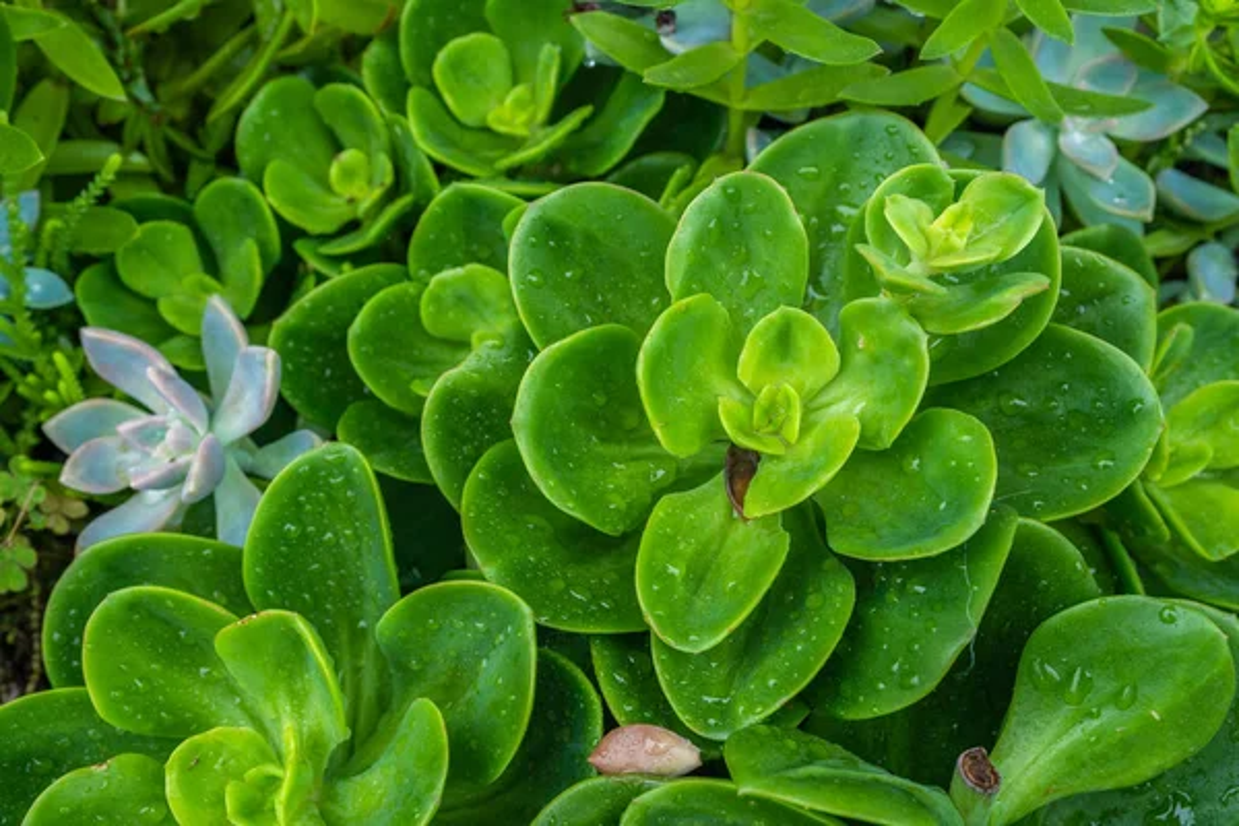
1. Give me the range from the camera to the echeveria rosette @ [176, 432].
A) 42.4 inches B) 20.0 inches C) 4.5 inches D) 9.5 inches
B
2. Give me the range from the camera to the point at [5, 296].
A) 10.7 inches B) 21.1 inches
B
3. Give me the range from the camera to the glossy green leaf @ [329, 566].
A) 18.0 inches B) 10.3 inches C) 31.3 inches
A
4. Give me the range from the camera to the point at [1089, 197].
A) 21.5 inches B) 46.5 inches
A
5. Give me the range from the camera to the point at [337, 548].
A) 17.9 inches B) 37.0 inches
A
6. Give me the range from the camera to the point at [752, 292].
A) 17.7 inches B) 10.2 inches
A
